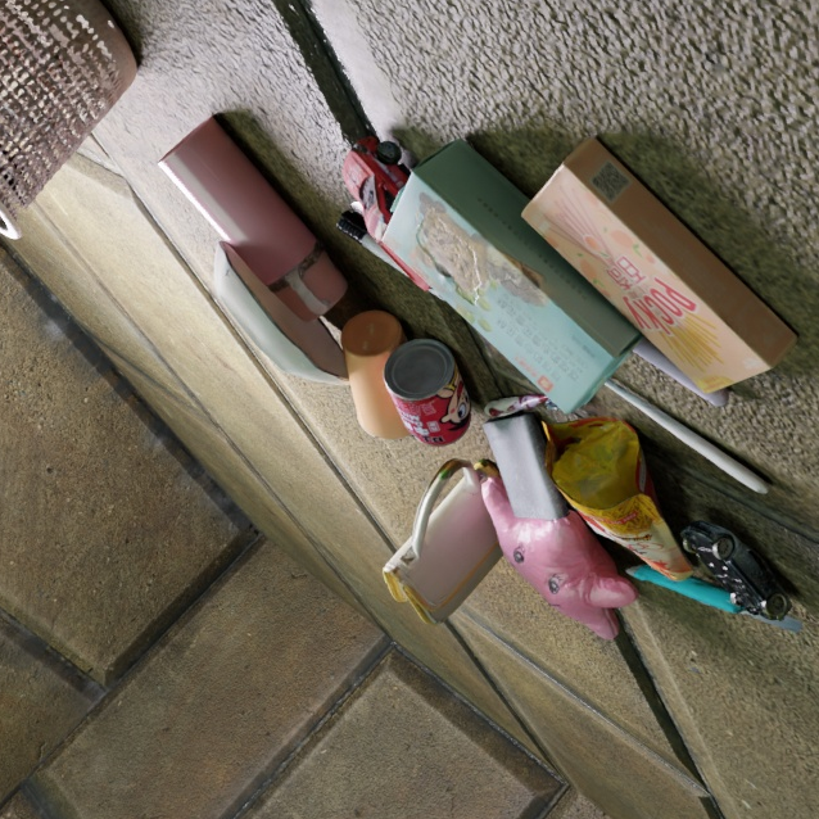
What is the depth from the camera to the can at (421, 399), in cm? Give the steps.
Edge pixels: (405, 342), (453, 443)
Physical size across the view ≈ 10.3 cm
Size in the image = √((453 − 405)² + (443 − 342)²) = 112 px
Focal length ≈ 1180 px
Depth = focal length × physical size ÷ size in the image = 1180 × 10.3 ÷ 112 = 108.5 cm
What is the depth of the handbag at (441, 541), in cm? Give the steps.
Edge pixels: (476, 465), (399, 601)
Physical size across the view ≈ 16.4 cm
Size in the image = √((476 − 399)² + (601 − 465)²) = 156 px
Depth = focal length × physical size ÷ size in the image = 1180 × 16.4 ÷ 156 = 124.1 cm
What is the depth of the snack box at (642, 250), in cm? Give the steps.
Edge pixels: (555, 170), (763, 373)
Physical size across the view ≈ 16.3 cm
Size in the image = √((763 − 555)² + (373 − 170)²) = 291 px
Depth = focal length × physical size ÷ size in the image = 1180 × 16.3 ÷ 291 = 66.1 cm
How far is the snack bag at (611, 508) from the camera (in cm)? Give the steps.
Edge pixels: (601, 416), (670, 578)
Physical size across the view ≈ 14.5 cm
Size in the image = √((670 − 601)² + (578 − 416)²) = 176 px
Depth = focal length × physical size ÷ size in the image = 1180 × 14.5 ÷ 176 = 97.2 cm
